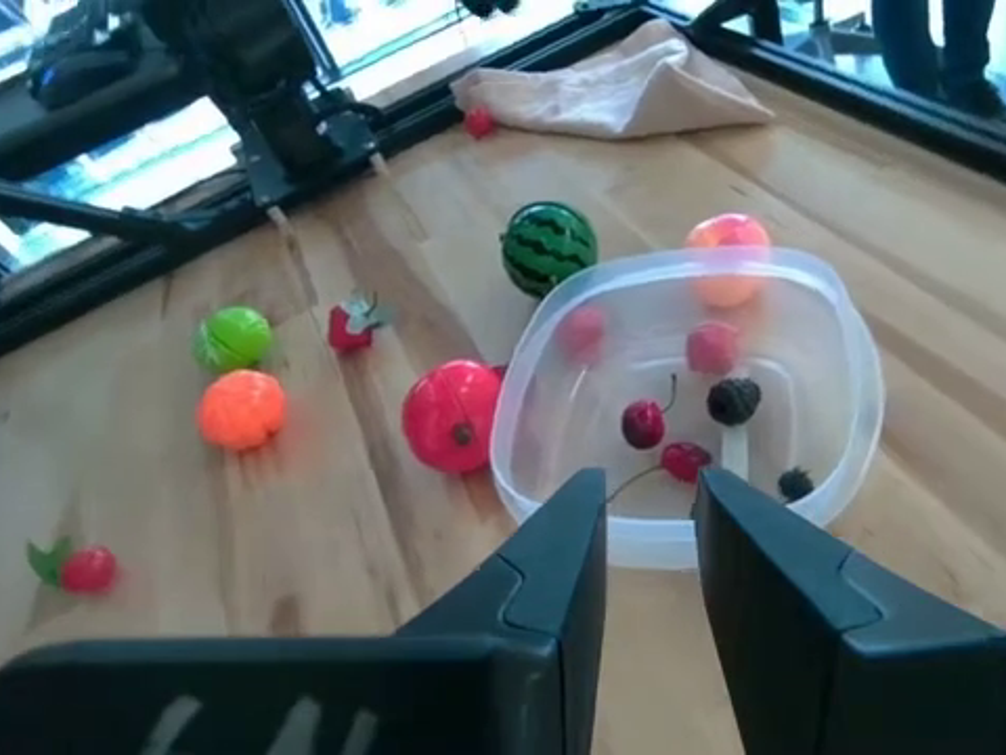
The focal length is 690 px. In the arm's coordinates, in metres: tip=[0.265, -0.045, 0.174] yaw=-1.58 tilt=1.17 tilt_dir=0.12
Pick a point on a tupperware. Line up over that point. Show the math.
Tupperware: pixel (686, 410)
Where the gripper would land: below the image
Gap right in the image ≈ -0.018 m
Gap up in the image ≈ 0.184 m
Image right, in the arm's axes = (cos(yaw), sin(yaw)) = (cos(-1.58), sin(-1.58)) = (-0.009, -1.000)
Image up, in the arm's axes = (-sin(yaw), cos(yaw)) = (1.000, -0.009)
Move = gap right × image right + gap up × image up = -0.018 × (-0.009, -1.000) + 0.184 × (1.000, -0.009) = (0.184, 0.016) m
Target = tip + move = (0.265, -0.045) + (0.184, 0.016) = (0.449, -0.029) m
Distance to move = √(0.184² + 0.016²) = 0.185 m
Lined up before the move (within 0.02 m)? 0.185 ≥ 0.02, so no
